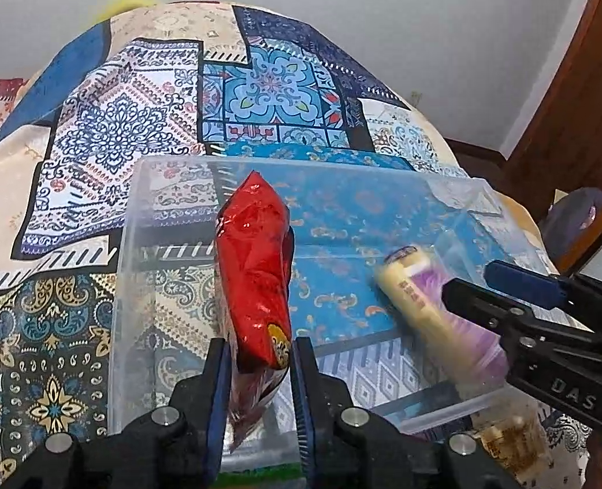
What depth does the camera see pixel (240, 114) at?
I'd estimate 413 millimetres.
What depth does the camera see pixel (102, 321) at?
I'd estimate 183 millimetres.
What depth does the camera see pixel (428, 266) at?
I'd estimate 245 millimetres.
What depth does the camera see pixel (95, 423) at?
I'd estimate 146 millimetres.
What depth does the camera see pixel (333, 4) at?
I'd estimate 1153 millimetres.
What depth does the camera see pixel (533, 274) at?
I'd estimate 184 millimetres.
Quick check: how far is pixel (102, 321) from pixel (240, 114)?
311 millimetres or so.
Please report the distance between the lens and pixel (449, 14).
Pixel (449, 14) sits about 1254 millimetres away.
